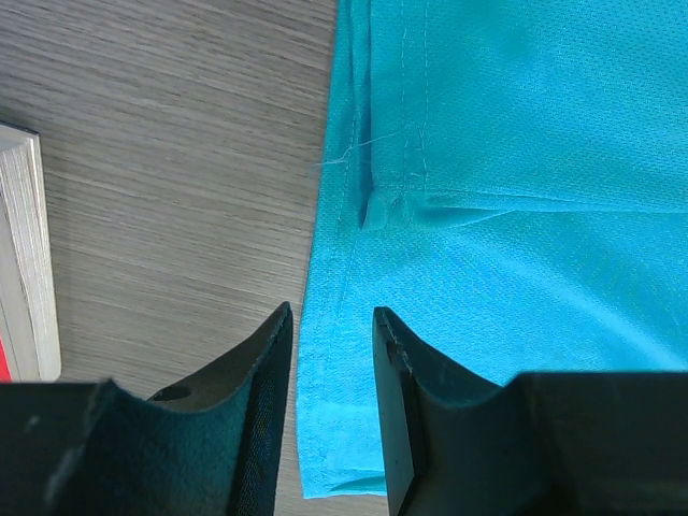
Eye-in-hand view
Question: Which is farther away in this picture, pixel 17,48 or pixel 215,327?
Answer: That would be pixel 215,327.

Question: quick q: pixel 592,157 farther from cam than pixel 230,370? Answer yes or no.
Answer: Yes.

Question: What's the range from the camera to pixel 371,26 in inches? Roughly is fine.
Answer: Close to 5 inches.

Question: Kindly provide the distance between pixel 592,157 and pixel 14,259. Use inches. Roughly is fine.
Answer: I'd say 9 inches.

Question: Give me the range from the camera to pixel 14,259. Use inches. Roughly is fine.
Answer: I'd estimate 7 inches.

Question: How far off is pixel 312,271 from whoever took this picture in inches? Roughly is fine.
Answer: That's 8 inches.

